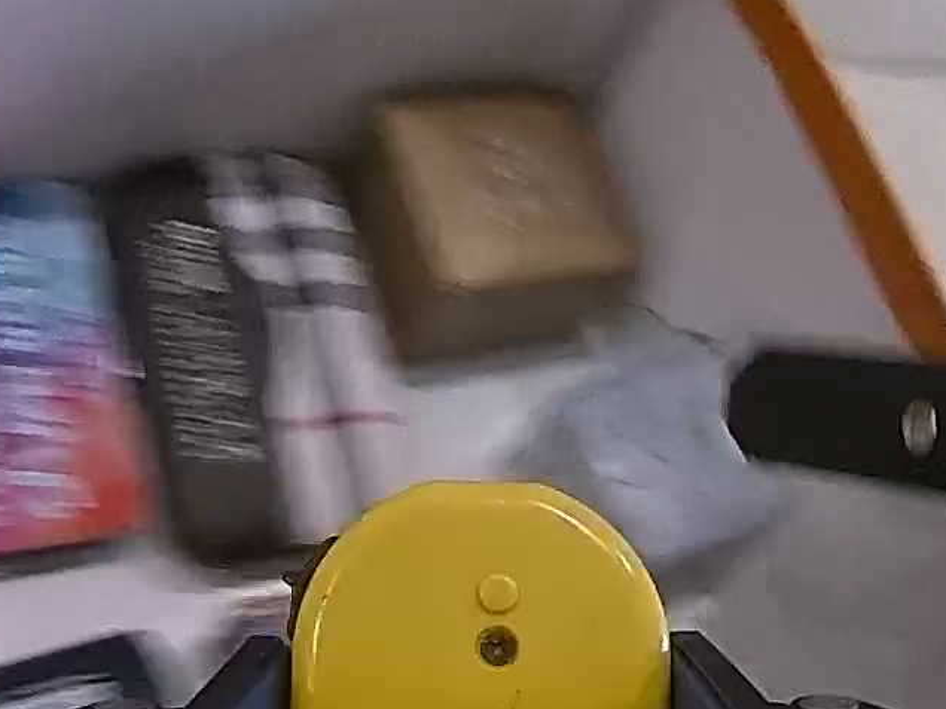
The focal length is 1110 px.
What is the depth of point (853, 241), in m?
0.24
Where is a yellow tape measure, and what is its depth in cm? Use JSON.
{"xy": [481, 659], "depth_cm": 13.0}
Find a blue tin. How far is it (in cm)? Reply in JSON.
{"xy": [26, 369], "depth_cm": 23.2}
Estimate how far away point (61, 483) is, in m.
0.23
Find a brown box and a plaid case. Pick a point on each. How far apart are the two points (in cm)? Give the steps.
Brown box: pixel (493, 237), depth ≈ 26.4 cm
Plaid case: pixel (265, 355), depth ≈ 25.0 cm
Gap in the image plane ≈ 6.0 cm
Depth gap = 26.4 − 25.0 = 1.4 cm
Distance = √(gap in the image plane² + depth gap²) = √(6.0² + 1.4²) = 6.2 cm
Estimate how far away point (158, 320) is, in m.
0.25
